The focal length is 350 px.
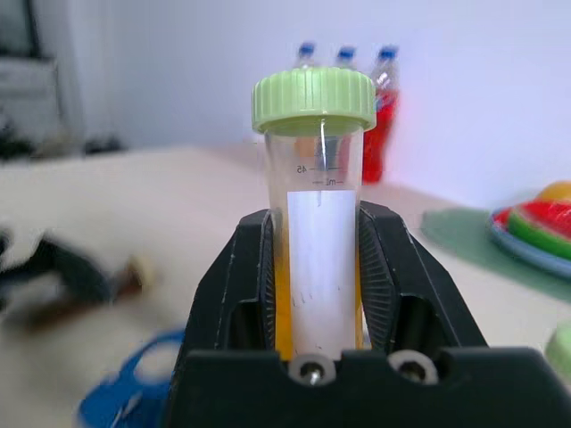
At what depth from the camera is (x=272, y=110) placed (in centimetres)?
8.5

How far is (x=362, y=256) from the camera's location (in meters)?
0.09

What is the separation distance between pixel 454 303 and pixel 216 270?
0.05m

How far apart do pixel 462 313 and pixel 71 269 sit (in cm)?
20.3

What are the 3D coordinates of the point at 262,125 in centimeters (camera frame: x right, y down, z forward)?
(-0.5, -2.2, 9.1)

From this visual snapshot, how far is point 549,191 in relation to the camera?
0.54m

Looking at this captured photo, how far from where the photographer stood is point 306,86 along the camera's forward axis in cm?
8.2

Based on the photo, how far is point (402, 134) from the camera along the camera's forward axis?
0.71 metres

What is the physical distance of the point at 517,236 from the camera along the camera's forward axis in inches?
18.27

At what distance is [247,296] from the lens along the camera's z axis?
0.216 ft

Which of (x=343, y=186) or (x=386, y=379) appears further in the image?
(x=343, y=186)

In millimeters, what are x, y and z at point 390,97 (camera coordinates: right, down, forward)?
(206, -218, 671)

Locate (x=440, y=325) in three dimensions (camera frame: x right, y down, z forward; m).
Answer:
(0.028, 0.020, 0.063)

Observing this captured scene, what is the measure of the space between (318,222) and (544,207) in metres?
0.54

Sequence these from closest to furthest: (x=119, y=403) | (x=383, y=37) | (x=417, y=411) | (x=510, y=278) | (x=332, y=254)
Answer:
(x=417, y=411), (x=332, y=254), (x=119, y=403), (x=510, y=278), (x=383, y=37)

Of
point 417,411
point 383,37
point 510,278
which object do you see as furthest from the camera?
point 383,37

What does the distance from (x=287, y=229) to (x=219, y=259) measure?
2.3 cm

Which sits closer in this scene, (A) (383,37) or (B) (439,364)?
(B) (439,364)

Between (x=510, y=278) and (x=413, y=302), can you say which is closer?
(x=413, y=302)

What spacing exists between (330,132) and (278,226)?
0.092ft

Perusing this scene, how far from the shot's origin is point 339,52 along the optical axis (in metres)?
0.70

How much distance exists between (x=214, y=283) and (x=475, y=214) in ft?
2.16

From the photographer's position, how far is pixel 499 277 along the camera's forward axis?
0.42 metres
